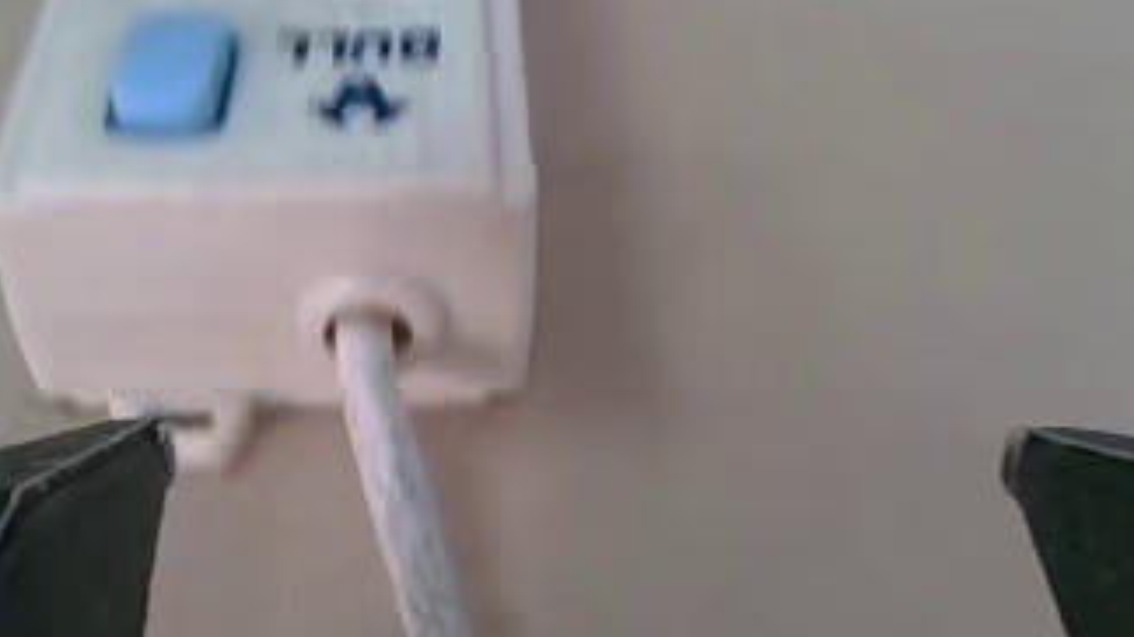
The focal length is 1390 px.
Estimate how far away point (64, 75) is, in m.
0.154
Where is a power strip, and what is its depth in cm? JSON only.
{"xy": [264, 138], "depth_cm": 14.8}
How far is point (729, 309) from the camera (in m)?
0.185
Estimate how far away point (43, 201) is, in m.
0.142
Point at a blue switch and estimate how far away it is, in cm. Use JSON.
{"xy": [169, 68], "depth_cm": 15.1}
